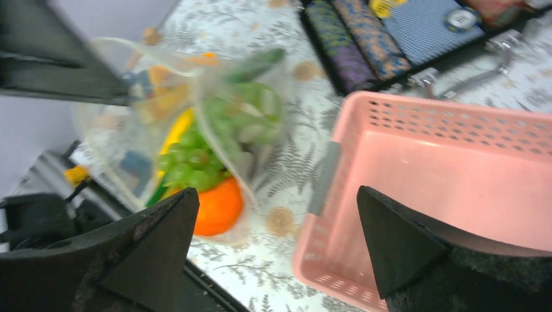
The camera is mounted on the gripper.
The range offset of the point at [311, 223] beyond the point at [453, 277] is 210 mm.
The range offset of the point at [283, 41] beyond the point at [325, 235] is 159 mm.
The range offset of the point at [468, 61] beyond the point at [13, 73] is 183 mm.
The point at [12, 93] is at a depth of 173 mm.
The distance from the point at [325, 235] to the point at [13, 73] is 303 mm.
